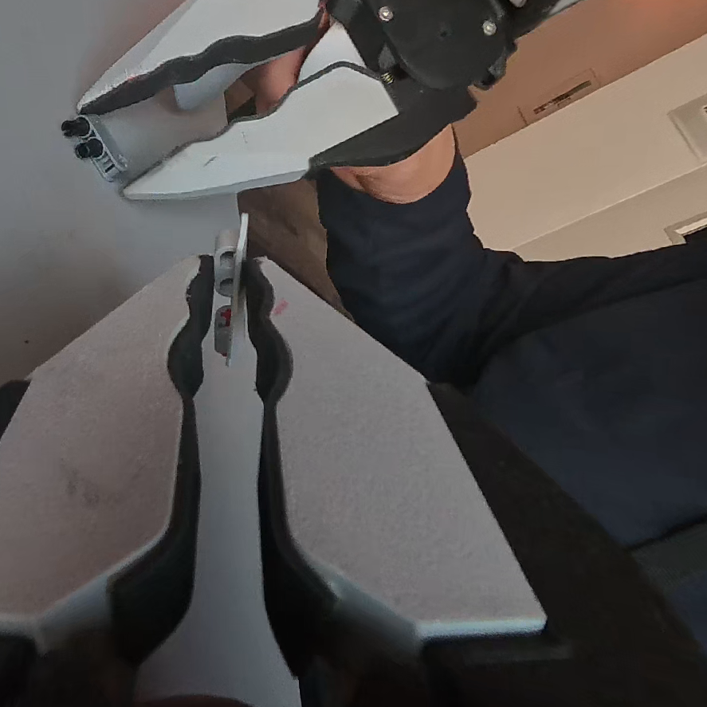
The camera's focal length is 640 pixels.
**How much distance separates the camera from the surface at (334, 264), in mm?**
413 millimeters

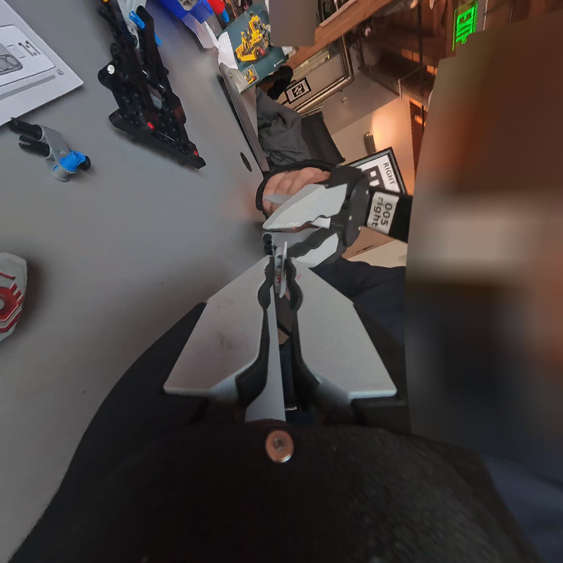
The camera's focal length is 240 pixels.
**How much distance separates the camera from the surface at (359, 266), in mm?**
458 millimeters

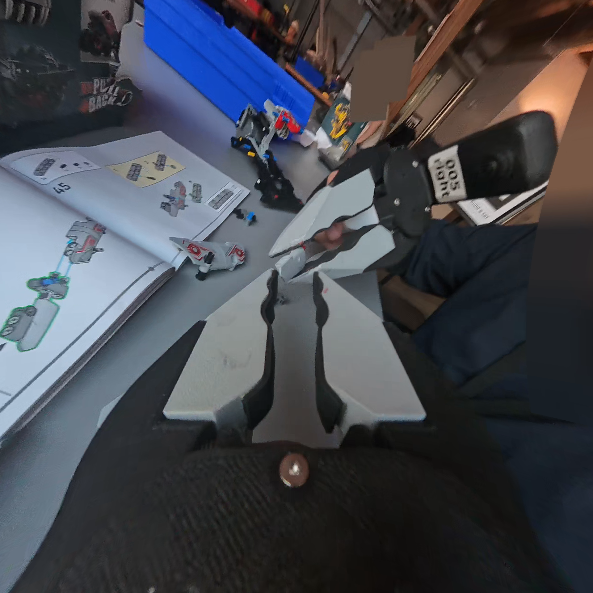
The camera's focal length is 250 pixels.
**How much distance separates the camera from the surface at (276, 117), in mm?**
350 millimeters

